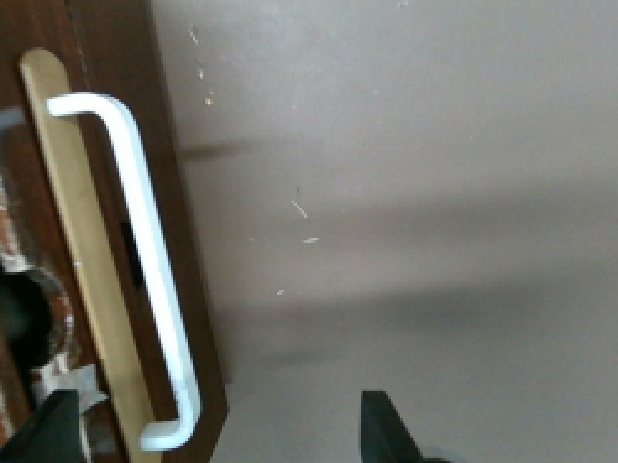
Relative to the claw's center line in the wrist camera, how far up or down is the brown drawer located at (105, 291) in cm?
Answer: Up: 2.8 centimetres
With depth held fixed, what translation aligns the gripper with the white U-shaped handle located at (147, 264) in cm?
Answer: Left: 3.5 centimetres, up: 3.9 centimetres
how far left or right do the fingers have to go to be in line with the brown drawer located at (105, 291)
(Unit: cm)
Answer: Left: 5.2 centimetres
